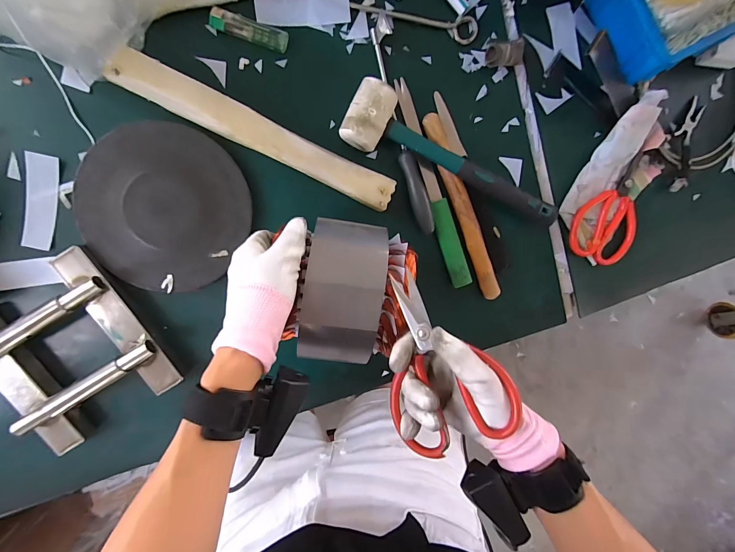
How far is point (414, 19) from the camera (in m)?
0.396
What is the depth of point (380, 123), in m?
0.388
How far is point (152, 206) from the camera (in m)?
0.397
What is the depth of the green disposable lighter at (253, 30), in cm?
38.6
